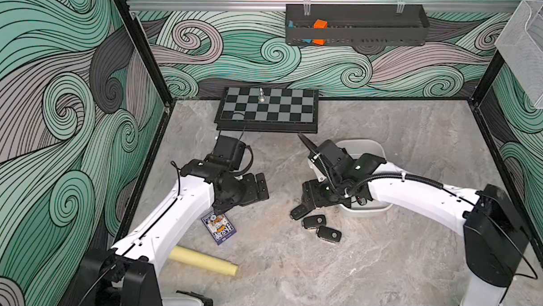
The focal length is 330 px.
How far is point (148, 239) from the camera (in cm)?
45.6
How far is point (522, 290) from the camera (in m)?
0.811
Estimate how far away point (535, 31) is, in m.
0.947
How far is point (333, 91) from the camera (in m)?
1.258
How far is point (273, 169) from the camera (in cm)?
103.9
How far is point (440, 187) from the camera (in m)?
0.531
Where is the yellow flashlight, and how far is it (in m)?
(187, 257), 0.841 m
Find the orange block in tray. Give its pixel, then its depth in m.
(318, 23), 0.889 m
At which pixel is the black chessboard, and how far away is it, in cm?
(286, 110), 115.3 cm
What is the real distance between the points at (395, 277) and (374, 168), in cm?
38.8
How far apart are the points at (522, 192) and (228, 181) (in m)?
0.923
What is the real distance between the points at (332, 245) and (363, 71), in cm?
62.8
